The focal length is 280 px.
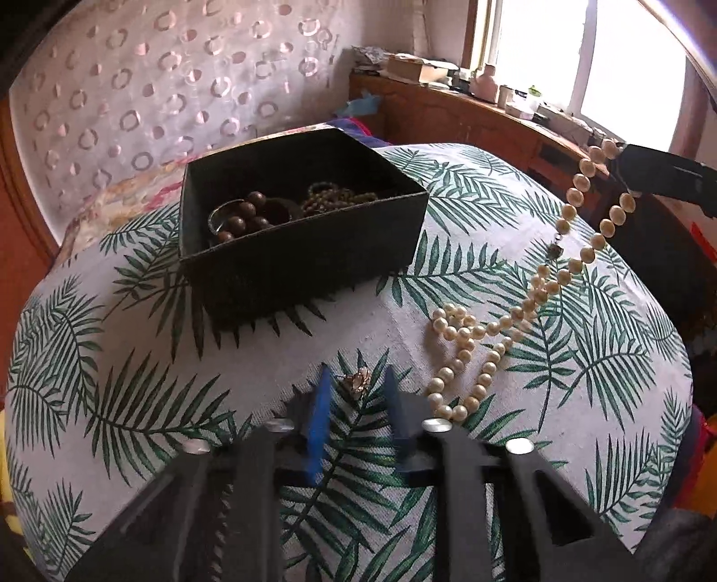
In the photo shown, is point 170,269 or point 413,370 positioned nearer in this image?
point 413,370

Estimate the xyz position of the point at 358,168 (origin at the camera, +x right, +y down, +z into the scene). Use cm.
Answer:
(0.0, -10.0, 18.6)

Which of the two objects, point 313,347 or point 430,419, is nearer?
point 430,419

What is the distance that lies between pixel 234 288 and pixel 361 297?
73 millimetres

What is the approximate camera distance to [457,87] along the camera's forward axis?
1.23 m

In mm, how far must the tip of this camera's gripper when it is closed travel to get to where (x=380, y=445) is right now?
35

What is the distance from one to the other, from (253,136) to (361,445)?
2079mm

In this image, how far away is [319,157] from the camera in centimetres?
20.5

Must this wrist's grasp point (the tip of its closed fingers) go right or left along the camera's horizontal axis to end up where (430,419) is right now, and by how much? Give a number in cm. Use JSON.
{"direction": "right", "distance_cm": 2.3}

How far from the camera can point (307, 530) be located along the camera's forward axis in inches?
3.38

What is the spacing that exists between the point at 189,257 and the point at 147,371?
8.2 cm

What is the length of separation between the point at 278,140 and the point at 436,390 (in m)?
0.20

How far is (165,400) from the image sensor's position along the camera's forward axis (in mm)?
113

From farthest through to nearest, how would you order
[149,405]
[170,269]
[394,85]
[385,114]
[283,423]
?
[385,114], [394,85], [170,269], [149,405], [283,423]

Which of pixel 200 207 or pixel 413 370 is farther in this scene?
pixel 200 207

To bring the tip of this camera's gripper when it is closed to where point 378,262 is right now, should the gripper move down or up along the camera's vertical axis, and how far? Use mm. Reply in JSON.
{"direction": "up", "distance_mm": 59}

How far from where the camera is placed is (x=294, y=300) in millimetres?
148

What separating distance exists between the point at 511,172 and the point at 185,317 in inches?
15.70

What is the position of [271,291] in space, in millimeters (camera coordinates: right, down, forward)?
(-43, -6, 133)

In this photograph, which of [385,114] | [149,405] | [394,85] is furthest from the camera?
[385,114]

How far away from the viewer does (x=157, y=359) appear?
0.13m

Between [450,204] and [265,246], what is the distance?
0.605 ft

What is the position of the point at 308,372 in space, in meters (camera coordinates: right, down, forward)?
(-0.024, 0.033, 0.132)

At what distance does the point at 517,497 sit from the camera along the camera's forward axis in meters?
0.04

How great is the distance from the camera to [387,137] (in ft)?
5.32

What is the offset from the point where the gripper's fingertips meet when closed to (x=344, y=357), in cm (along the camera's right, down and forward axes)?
(-0.7, -0.8, 0.7)

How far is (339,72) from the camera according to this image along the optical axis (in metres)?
1.50
